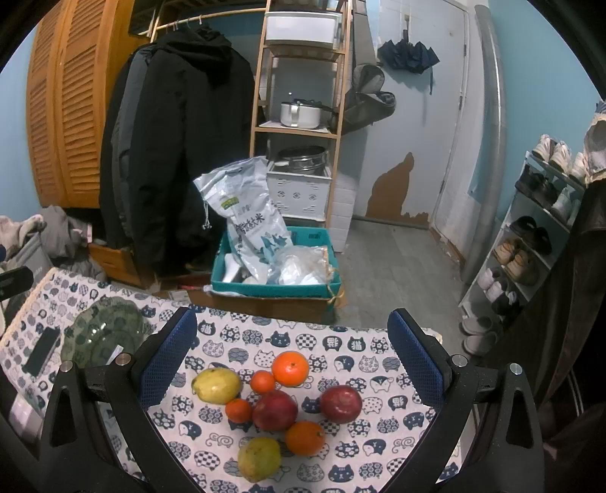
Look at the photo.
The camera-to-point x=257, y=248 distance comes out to 63.6 centimeters.
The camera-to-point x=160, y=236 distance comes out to 65.3 centimeters.
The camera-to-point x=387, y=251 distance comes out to 141.3 centimeters.
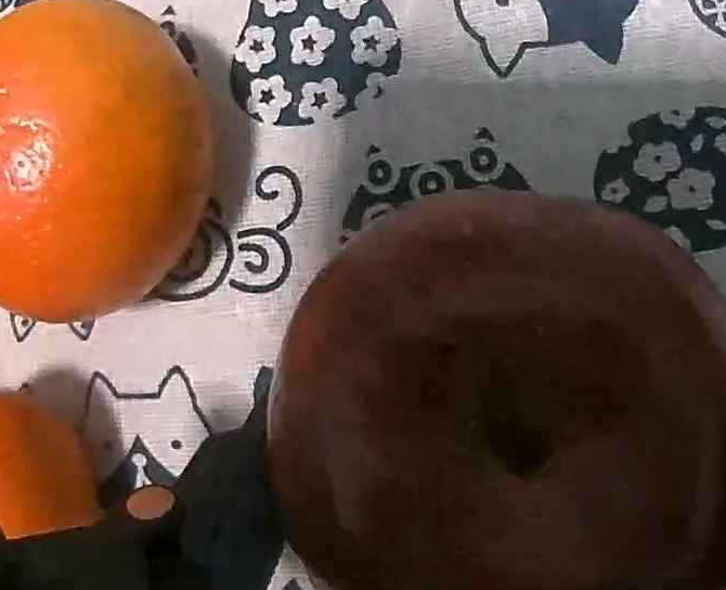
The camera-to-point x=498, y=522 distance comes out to 7.8 centimeters.
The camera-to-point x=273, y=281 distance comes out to 14.5 centimeters.
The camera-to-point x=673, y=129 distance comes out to 11.9 centimeters.
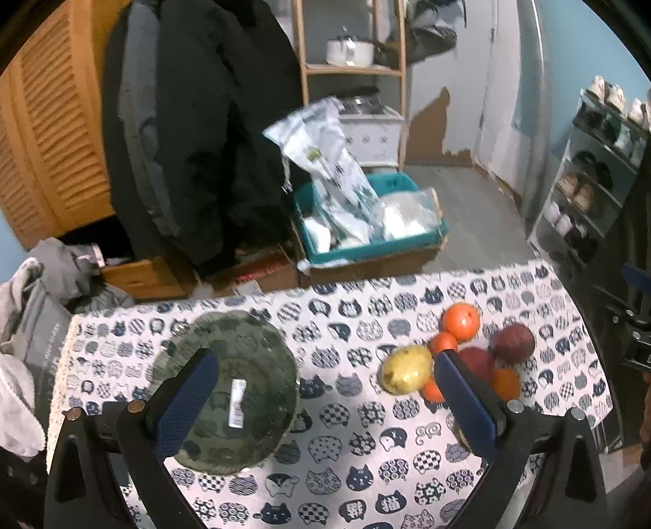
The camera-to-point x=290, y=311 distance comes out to 41.2 centimeters.
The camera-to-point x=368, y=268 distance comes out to 60.8 centimeters.
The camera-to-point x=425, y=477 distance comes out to 23.6 centimeters.
